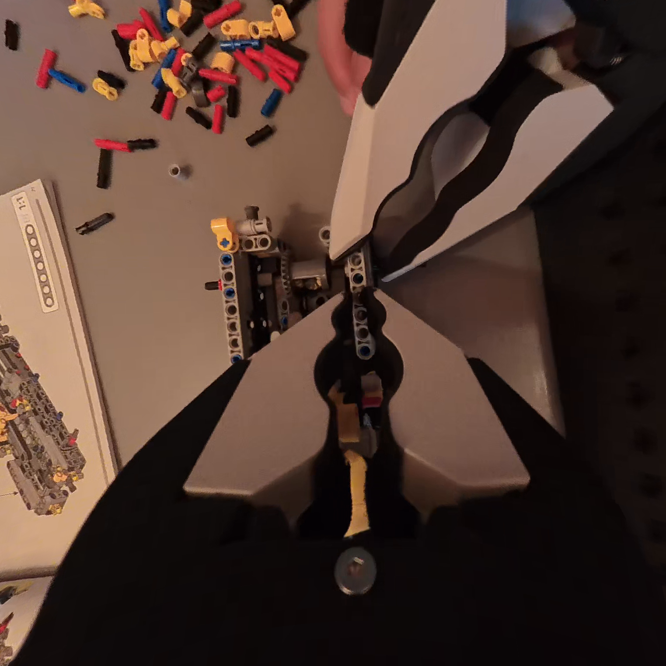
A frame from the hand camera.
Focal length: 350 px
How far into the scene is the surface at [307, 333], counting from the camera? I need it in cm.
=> Roughly 10.6 centimeters.
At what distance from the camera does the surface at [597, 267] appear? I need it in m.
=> It's about 0.151 meters away.
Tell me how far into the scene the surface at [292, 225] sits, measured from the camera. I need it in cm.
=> 20.8 centimeters or so.
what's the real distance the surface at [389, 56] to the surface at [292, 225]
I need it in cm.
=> approx 12.2 centimeters
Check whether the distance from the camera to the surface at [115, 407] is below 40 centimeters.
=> yes
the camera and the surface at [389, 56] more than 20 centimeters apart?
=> no
